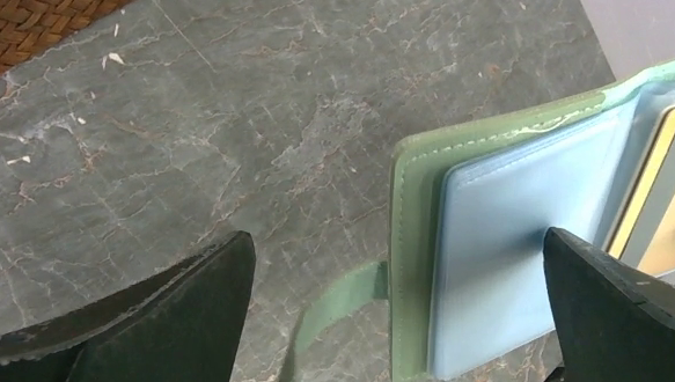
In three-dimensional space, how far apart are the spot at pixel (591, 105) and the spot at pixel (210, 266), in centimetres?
The distance separating the spot at pixel (591, 105) and the spot at pixel (210, 266) is roughly 10.2 cm.
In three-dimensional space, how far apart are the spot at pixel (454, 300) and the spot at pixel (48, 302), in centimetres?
The distance separating the spot at pixel (454, 300) and the spot at pixel (48, 302) is roughly 19.8 cm.
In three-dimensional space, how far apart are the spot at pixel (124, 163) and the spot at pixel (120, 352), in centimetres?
The distance separating the spot at pixel (124, 163) and the spot at pixel (120, 352) is roughly 21.3 cm.
